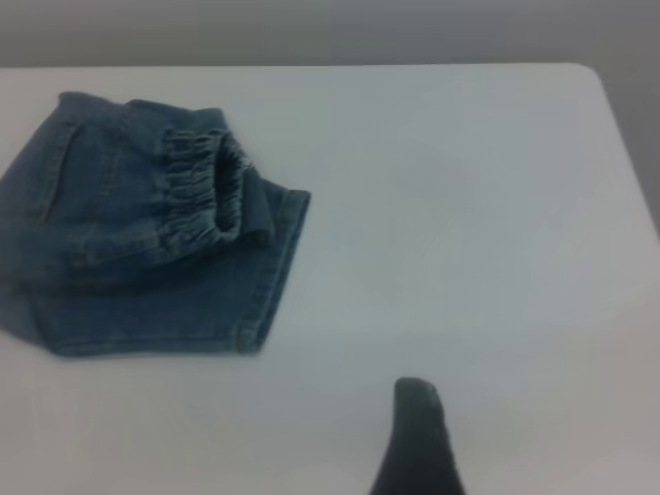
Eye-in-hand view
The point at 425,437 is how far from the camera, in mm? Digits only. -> 101
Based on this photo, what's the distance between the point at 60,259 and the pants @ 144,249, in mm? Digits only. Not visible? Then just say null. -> 74
